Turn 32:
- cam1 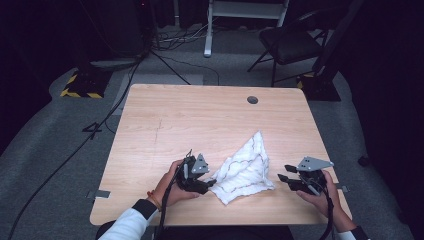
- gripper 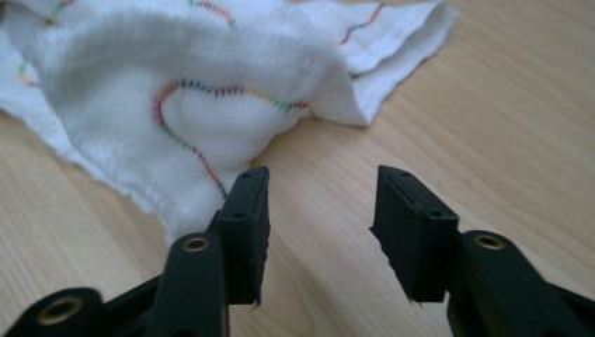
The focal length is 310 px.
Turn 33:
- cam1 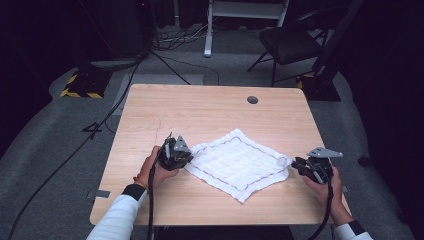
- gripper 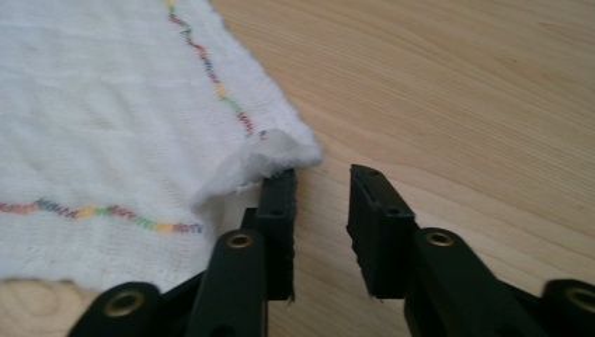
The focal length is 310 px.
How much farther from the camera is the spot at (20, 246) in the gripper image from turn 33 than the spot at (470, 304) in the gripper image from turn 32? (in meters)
0.041m

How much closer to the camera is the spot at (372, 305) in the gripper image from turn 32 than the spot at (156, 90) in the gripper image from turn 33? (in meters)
0.033m

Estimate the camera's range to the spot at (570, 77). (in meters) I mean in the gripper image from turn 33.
approx. 0.195m

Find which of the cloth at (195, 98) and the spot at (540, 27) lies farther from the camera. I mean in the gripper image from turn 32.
the spot at (540, 27)

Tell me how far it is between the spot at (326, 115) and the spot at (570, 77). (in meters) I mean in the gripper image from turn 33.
approx. 0.164m

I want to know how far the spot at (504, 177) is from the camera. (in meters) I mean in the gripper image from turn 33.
approx. 0.157m

